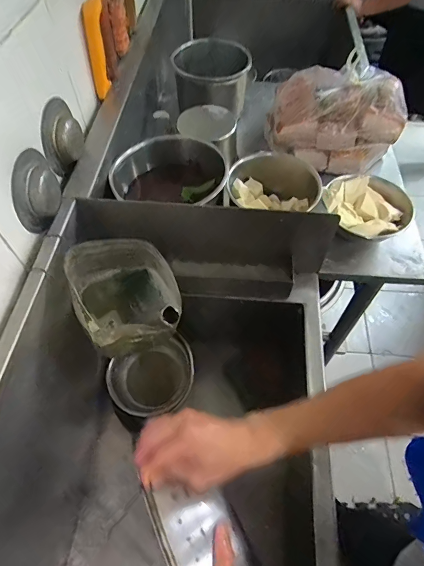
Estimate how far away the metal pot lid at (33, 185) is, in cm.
49.5
